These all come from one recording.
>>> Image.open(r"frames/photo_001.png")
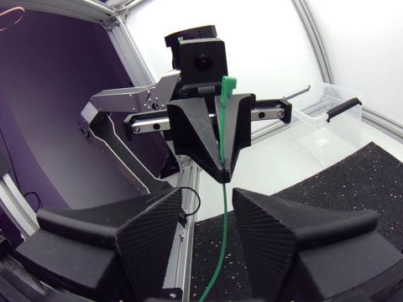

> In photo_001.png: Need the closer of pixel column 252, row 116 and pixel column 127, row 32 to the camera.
Pixel column 252, row 116.
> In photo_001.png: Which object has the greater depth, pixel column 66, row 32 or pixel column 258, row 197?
Pixel column 66, row 32.
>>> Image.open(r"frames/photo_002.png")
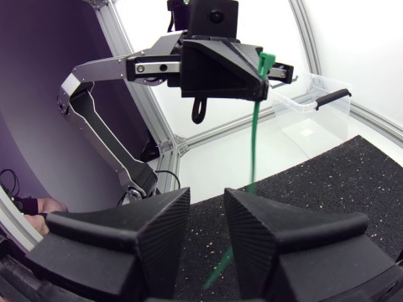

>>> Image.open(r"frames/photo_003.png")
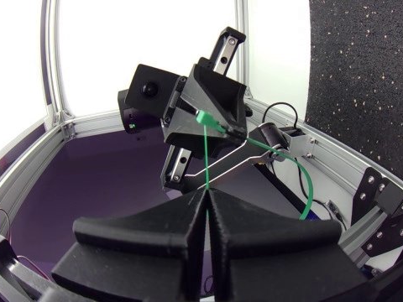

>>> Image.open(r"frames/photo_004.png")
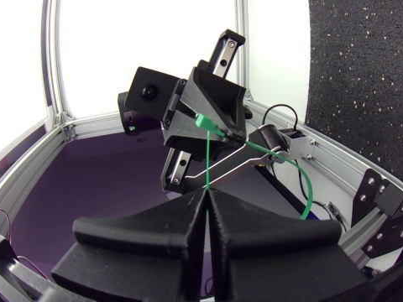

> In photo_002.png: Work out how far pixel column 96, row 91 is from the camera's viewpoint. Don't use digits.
One hundred ninety-eight centimetres.
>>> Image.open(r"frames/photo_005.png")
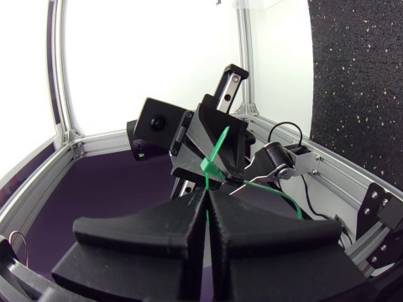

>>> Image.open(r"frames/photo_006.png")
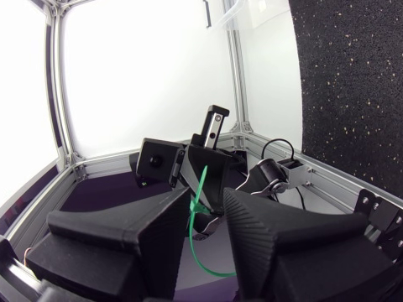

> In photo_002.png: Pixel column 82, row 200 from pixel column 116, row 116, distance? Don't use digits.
One hundred thirty-one centimetres.
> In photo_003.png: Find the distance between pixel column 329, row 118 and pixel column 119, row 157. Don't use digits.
Two hundred fifty-two centimetres.
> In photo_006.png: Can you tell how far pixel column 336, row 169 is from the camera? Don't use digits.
Thirty-five centimetres.
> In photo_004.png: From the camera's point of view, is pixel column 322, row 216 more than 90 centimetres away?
No.
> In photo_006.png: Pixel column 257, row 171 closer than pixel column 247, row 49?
Yes.
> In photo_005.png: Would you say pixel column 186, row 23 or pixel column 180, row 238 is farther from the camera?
Pixel column 186, row 23.
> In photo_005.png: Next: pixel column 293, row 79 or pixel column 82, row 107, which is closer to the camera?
Pixel column 293, row 79.
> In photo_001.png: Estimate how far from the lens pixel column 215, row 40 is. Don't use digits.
Fifteen centimetres.
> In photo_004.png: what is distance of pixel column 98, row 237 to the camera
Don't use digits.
Four centimetres.
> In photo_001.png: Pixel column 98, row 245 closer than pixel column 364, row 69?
Yes.
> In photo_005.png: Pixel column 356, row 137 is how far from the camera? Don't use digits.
Twenty-nine centimetres.
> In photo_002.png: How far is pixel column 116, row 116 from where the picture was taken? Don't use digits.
Two hundred thirty-five centimetres.
